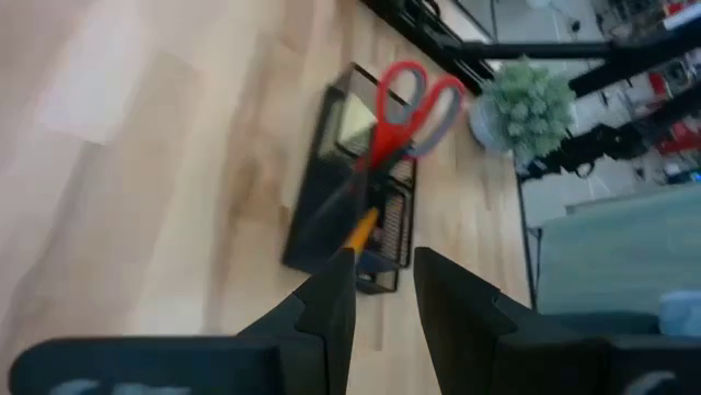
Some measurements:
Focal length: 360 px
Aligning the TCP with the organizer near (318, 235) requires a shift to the left.
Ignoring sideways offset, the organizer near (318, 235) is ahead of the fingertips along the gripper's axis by 18 centimetres.
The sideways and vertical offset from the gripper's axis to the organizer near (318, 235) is 4 centimetres left and 7 centimetres down.
